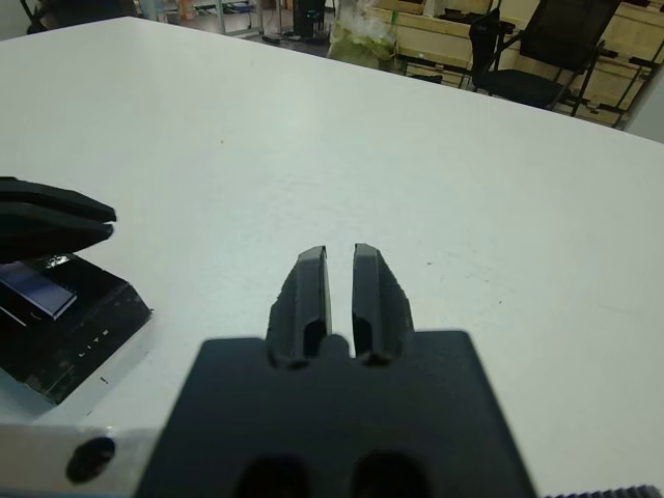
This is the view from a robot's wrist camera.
Which has more distance from the camera: the spot at (510, 27) or the spot at (535, 432)? The spot at (510, 27).
What depth would a depth sensor at the camera report for the spot at (3, 354)? Approximately 11.7 centimetres.
What's farther from the viewpoint: the spot at (522, 172) or the spot at (246, 274)? The spot at (522, 172).
Who is nearer to the camera, the spot at (530, 67) or the spot at (49, 171)? The spot at (49, 171).
I'm wondering how far the spot at (246, 274) is from the spot at (535, 432). Approximately 17.0 centimetres.
